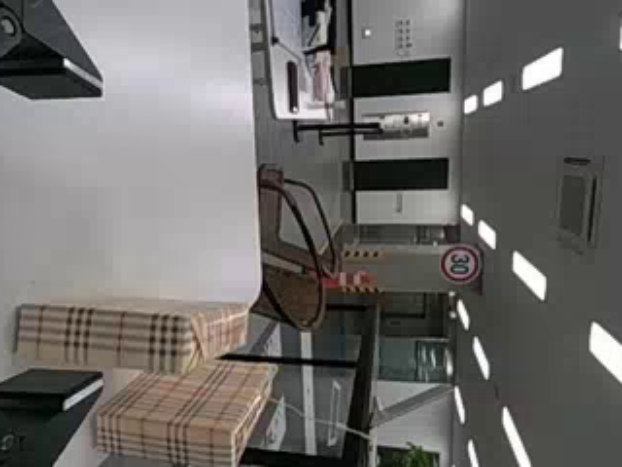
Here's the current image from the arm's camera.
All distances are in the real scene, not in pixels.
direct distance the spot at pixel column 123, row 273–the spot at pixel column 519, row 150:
20 ft
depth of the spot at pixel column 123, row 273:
1 ft
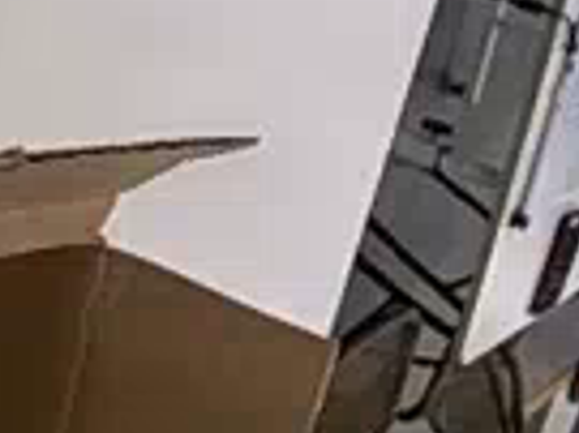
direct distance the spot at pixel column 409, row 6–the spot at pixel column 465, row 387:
5 ft
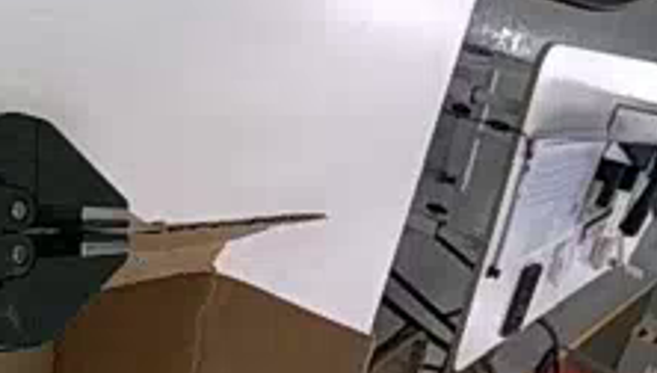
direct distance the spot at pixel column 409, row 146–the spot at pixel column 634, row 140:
3 ft
